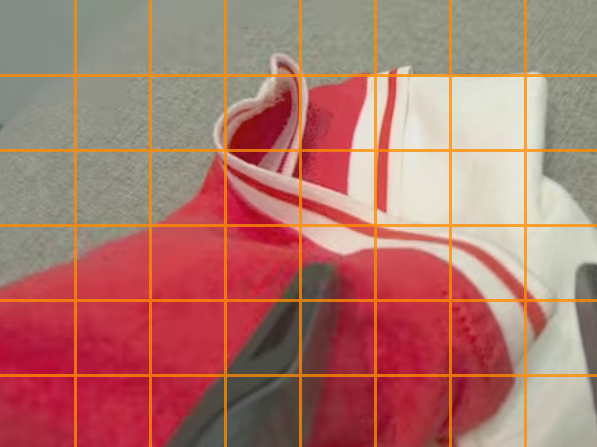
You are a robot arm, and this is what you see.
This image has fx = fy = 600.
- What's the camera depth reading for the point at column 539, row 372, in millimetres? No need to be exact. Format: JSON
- {"result_mm": 114}
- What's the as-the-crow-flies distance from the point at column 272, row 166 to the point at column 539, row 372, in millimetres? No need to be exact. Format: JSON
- {"result_mm": 110}
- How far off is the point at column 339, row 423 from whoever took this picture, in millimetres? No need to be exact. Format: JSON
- {"result_mm": 98}
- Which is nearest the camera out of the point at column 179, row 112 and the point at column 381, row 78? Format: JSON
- {"result": "point at column 381, row 78"}
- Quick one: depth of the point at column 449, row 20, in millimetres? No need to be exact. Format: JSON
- {"result_mm": 232}
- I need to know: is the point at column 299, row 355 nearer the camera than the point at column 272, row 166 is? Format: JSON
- {"result": true}
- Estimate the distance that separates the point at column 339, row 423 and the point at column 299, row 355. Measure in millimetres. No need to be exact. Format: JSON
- {"result_mm": 21}
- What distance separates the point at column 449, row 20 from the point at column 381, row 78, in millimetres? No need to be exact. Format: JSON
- {"result_mm": 51}
